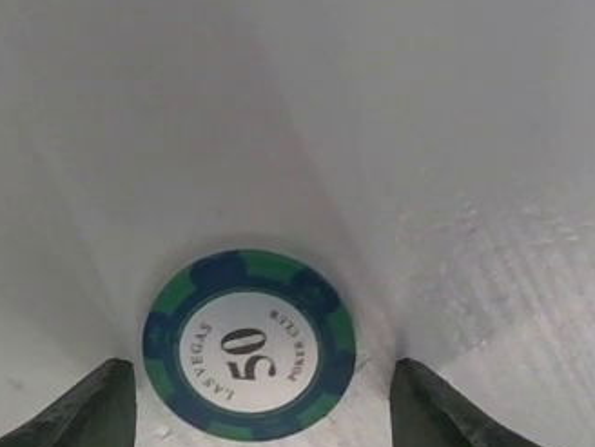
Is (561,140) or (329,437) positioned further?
(329,437)

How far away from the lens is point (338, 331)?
0.147 m

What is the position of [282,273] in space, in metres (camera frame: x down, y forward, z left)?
(0.009, 0.144, 0.003)

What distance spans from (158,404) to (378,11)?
0.084 meters

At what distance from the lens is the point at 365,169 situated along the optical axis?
0.137 m

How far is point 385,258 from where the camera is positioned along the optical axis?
14.3 centimetres

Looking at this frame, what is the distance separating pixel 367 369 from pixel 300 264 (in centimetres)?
2.6

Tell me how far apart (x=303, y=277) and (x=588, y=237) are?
0.169 feet

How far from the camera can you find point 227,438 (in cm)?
15.6

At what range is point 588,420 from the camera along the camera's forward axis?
15.6 centimetres

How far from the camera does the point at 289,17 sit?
0.421ft

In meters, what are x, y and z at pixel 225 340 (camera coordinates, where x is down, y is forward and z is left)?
(0.022, 0.148, 0.014)

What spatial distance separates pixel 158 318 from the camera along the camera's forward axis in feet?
0.480

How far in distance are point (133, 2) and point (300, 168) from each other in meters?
0.038

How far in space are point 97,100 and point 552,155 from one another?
0.256 ft

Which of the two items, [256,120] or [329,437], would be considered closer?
[256,120]

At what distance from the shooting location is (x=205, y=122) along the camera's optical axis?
134 millimetres

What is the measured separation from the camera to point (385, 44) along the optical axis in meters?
0.130

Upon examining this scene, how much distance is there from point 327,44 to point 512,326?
0.206 feet

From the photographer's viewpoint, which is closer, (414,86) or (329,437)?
(414,86)

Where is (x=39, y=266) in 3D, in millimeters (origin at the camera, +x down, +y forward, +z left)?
(8, 143, 48)
